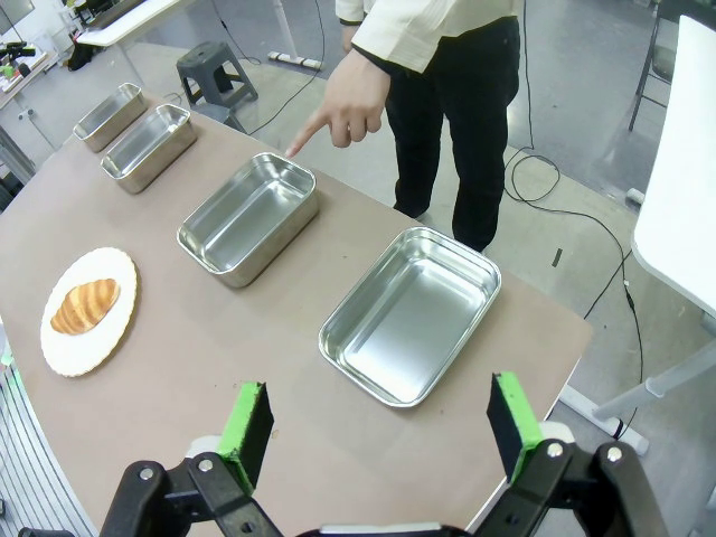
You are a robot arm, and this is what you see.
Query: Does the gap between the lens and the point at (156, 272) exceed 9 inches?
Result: Yes.
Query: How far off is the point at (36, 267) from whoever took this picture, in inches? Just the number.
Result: 24.5
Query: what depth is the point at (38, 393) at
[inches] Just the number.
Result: 19.0
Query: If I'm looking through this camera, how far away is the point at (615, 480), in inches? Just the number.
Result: 2.9
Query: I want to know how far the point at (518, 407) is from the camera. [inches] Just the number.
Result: 4.3
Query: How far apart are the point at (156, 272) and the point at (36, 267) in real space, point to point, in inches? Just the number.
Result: 13.6
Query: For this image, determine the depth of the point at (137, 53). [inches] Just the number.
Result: 125.2
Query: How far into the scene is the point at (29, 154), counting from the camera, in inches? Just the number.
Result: 109.1
